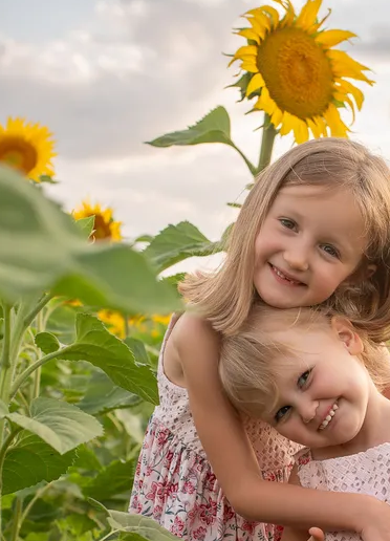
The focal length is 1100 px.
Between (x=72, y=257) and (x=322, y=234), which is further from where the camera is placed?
(x=322, y=234)

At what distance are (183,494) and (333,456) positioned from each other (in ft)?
0.94

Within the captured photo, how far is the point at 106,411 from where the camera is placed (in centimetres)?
246

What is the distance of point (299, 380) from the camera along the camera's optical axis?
1.87 m

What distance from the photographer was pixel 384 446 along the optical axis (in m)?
1.94

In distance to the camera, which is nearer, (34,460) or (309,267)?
(34,460)

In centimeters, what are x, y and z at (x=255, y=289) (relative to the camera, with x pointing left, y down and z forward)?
(-11, 3, 200)

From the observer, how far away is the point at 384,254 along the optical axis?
2145 mm

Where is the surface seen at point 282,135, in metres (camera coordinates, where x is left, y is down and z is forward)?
(-0.18, -0.28, 2.36)

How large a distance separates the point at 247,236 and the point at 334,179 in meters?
0.19

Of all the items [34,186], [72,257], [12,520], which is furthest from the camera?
[12,520]

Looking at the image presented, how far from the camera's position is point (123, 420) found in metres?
2.96

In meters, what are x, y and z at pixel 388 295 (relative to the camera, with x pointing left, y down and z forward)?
(-0.38, 0.05, 2.17)

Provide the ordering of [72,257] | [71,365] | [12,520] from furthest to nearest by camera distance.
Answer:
[71,365], [12,520], [72,257]

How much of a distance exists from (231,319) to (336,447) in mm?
309

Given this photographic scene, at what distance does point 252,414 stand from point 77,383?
1.53 metres

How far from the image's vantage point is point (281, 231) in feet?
6.47

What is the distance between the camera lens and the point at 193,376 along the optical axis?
196 centimetres

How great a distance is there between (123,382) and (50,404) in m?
0.10

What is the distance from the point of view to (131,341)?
9.22 feet

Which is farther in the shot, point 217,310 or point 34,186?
point 217,310

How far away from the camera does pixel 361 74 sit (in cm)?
248

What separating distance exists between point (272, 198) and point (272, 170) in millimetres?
62
